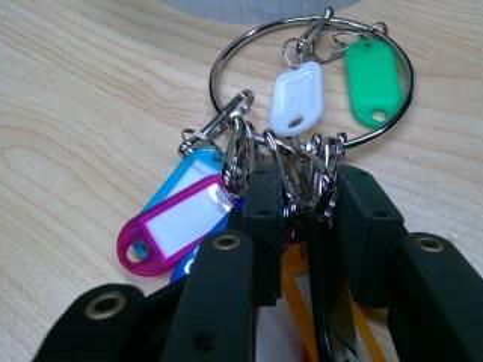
Turn this photo 90° to the right: does the white tag at column 299, row 104 end up above or below the green tag at column 372, row 70?
Answer: above
If the white tag at column 299, row 104 and the green tag at column 372, row 70 were accidentally swapped, on which side of the white tag at column 299, row 104 would the green tag at column 372, row 70 then be, left or right?
Answer: left
